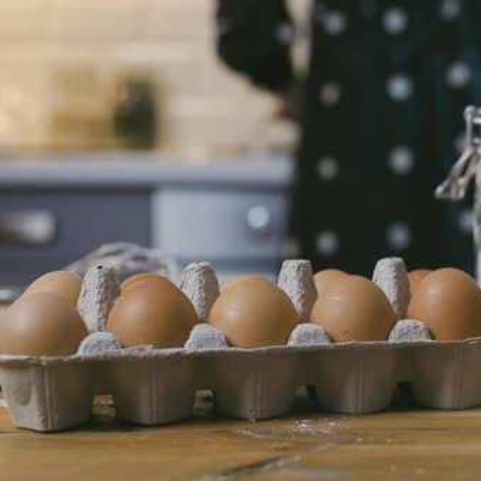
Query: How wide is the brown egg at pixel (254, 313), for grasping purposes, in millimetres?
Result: 42
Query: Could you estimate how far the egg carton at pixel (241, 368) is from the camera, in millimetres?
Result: 766
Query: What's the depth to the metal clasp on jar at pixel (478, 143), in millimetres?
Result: 1016
